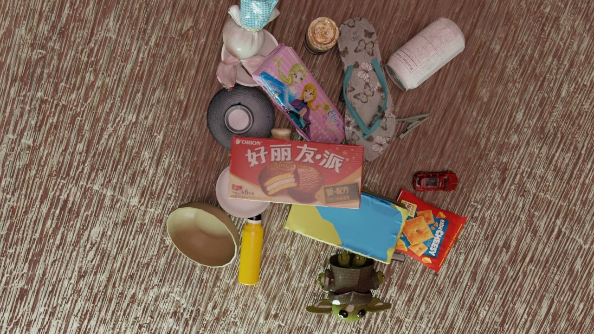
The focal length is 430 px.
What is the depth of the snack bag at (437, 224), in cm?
88.2
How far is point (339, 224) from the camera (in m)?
0.803
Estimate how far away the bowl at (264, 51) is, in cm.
81.2
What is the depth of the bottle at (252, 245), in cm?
87.6
